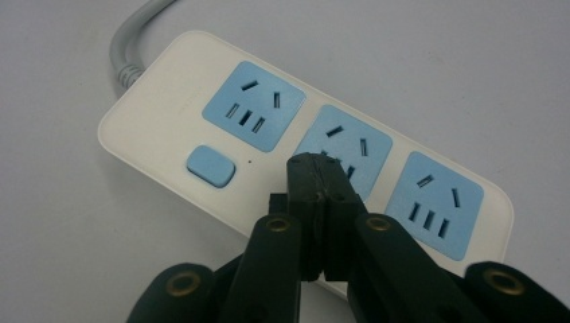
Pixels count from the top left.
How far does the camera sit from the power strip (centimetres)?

12.0 cm from the camera.

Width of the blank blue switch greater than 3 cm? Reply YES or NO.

NO

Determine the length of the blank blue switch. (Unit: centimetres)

Around 1.9 cm, longest side.

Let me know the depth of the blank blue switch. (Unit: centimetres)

Roughly 11.3 cm.

